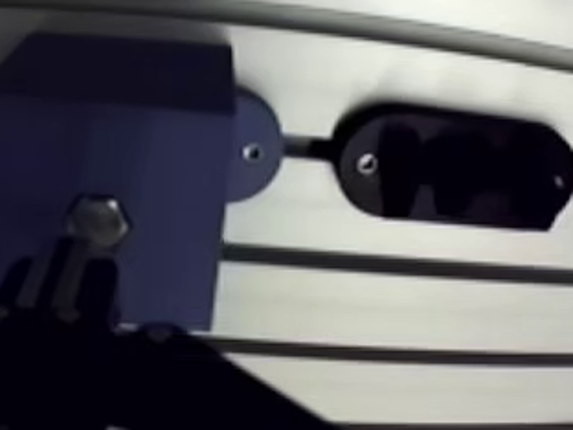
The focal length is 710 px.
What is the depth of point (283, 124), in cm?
26.3
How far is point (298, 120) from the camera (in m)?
0.262
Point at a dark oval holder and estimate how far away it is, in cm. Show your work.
Position in the image: (436, 164)
Opposite edges: (448, 221), (458, 113)
Span in the image = sqrt((458 - 448)^2 + (221 - 113)^2) = 108 px
Actual span: about 4.1 cm
Depth = focal length * actual span / span in the image = 710 * 4.1 / 108 = 27.0 cm
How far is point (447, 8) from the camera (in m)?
0.239
